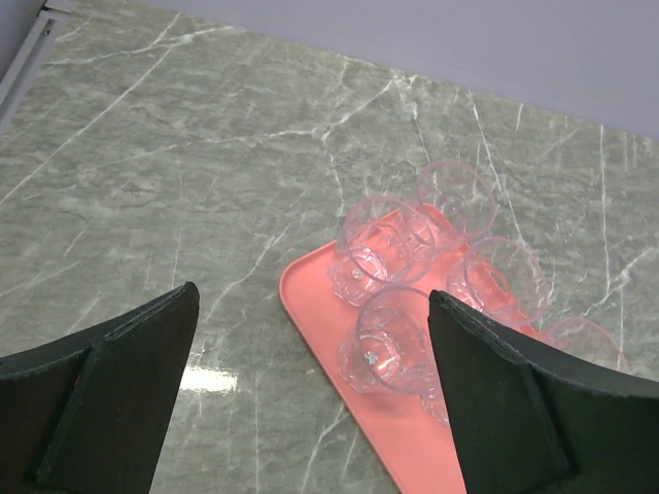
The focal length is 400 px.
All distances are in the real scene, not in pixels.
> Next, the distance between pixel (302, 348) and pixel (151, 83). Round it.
35 centimeters
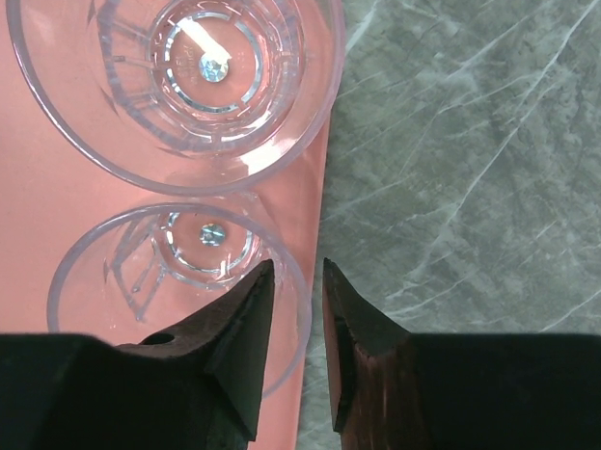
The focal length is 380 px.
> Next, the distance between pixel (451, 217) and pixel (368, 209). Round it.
5 centimeters
